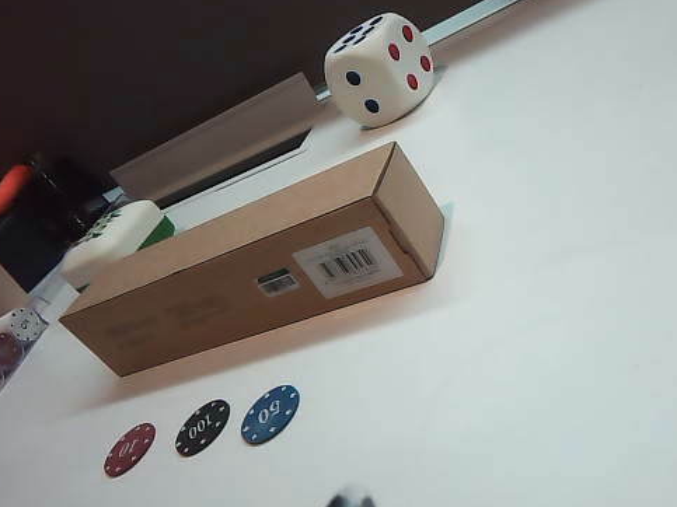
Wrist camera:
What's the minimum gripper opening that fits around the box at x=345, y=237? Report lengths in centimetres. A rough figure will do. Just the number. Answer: 9
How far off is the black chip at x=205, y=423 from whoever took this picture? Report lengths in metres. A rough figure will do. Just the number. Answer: 0.39
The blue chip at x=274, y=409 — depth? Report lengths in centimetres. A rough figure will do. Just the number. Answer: 36
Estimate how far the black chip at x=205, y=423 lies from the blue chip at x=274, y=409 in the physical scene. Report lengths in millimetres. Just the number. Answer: 58
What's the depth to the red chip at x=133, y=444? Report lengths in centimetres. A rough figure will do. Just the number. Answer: 42
